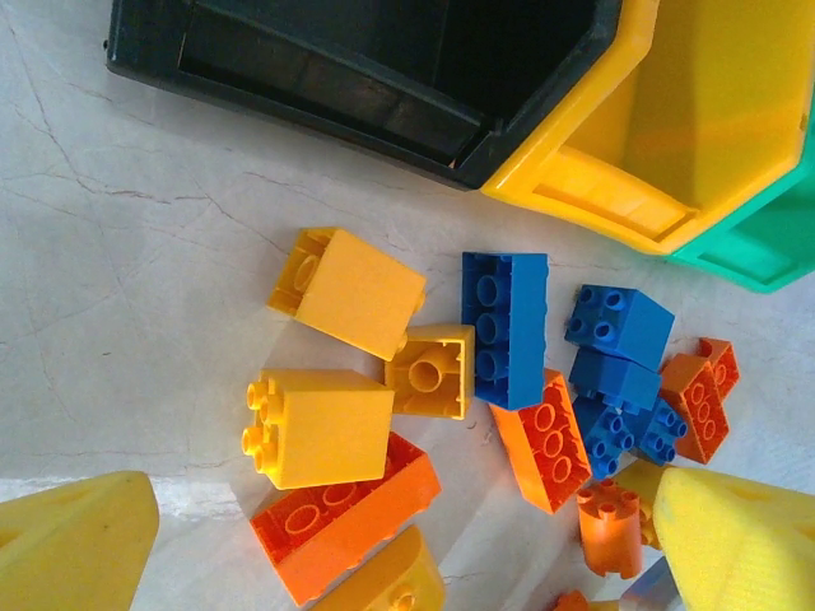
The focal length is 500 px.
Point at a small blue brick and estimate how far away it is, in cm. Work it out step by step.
Location: (502, 285)
Edge pixels: (502, 407), (505, 253)
Span in the image = √((505 − 502)² + (407 − 253)²) = 154 px
Physical span ≈ 6.4 cm
Depth = focal length × physical span ÷ span in the image = 500 × 6.4 ÷ 154 = 20.8 cm
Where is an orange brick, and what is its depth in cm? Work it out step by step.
Location: (318, 531)
Edge pixels: (273, 563), (432, 465)
Span in the image = √((432 − 273)² + (563 − 465)²) = 187 px
Physical span ≈ 6.3 cm
Depth = focal length × physical span ÷ span in the image = 500 × 6.3 ÷ 187 = 16.8 cm
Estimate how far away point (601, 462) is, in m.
0.257
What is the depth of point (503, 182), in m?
0.178
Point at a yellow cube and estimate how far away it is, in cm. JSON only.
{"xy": [340, 285], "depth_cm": 15.7}
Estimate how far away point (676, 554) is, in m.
0.087
